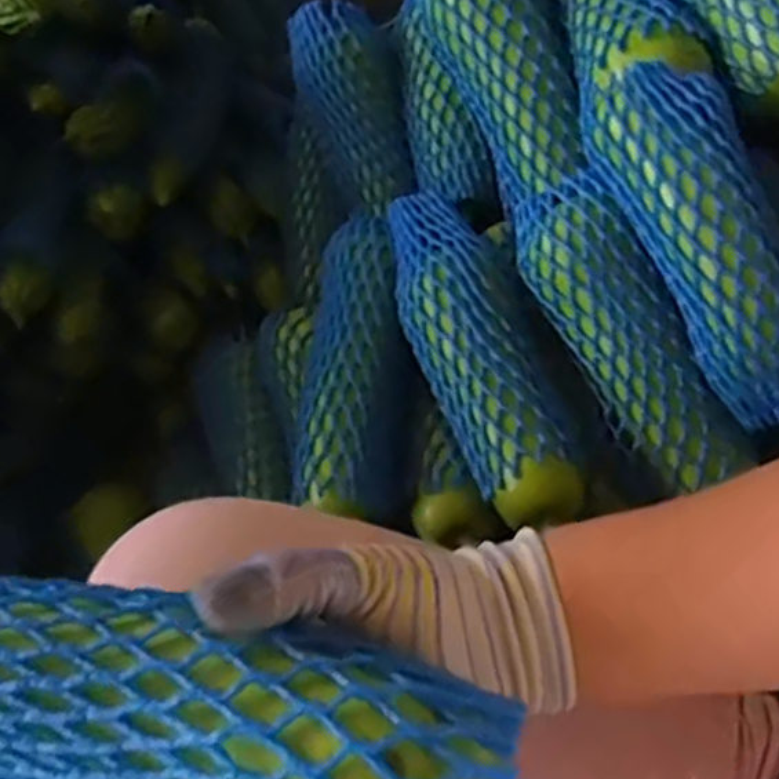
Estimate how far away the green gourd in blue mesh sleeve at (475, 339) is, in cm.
57.2
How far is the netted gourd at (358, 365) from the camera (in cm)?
60.6
